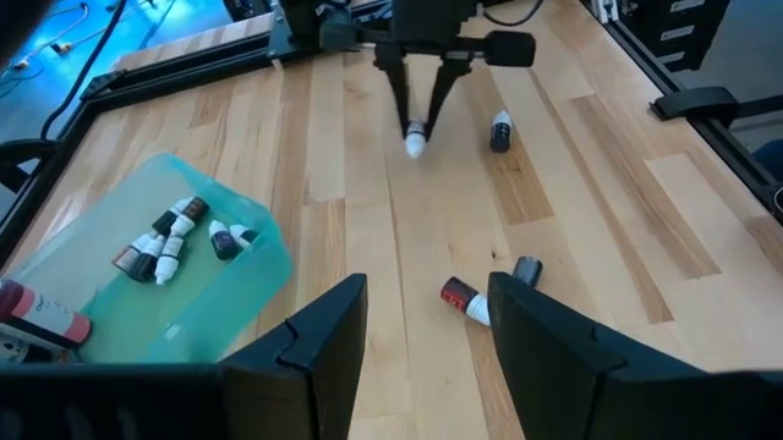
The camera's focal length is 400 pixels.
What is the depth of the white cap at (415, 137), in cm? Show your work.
Real size ≈ 3.8 cm
Edges: (415, 120), (415, 158)
Size in pixels = 158 - 120 = 38 px
Depth = focal length · real size / size in pixels = 400 · 3.8 / 38 = 40.0 cm
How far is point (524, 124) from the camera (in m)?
0.396
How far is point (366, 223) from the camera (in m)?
0.363
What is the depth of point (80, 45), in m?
3.402
